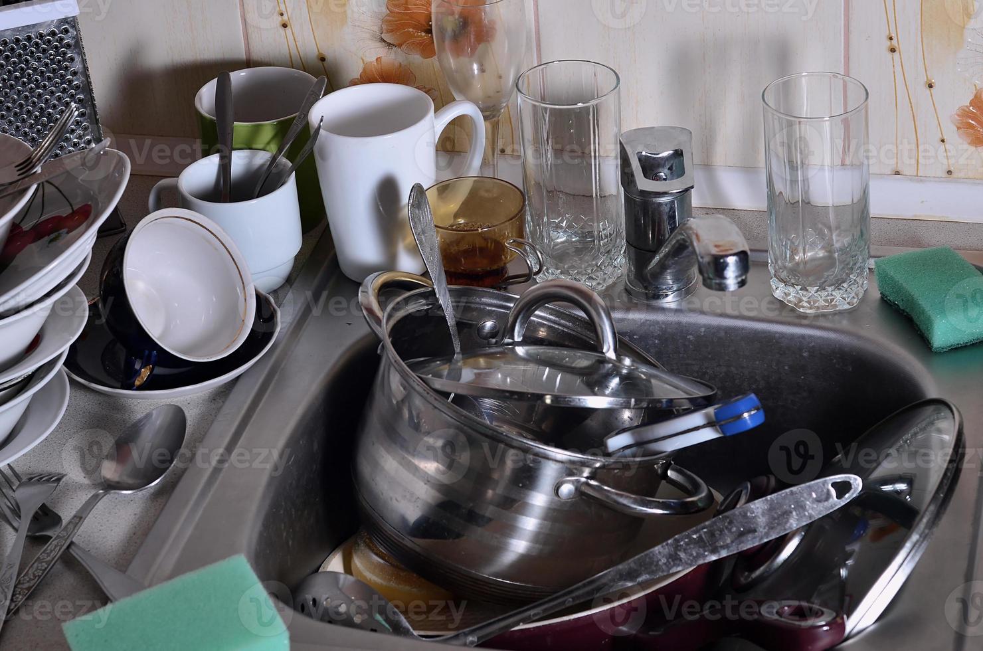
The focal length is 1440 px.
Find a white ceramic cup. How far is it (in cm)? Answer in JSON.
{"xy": [380, 168], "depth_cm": 90.3}
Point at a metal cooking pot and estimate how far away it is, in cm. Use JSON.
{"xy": [489, 470], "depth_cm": 78.2}
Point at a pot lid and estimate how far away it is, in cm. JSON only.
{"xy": [560, 378], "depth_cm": 81.0}
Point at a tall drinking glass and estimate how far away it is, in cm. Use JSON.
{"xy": [818, 190], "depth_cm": 89.1}
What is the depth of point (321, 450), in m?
0.89
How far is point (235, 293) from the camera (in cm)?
90.5
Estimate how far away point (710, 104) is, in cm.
97.1
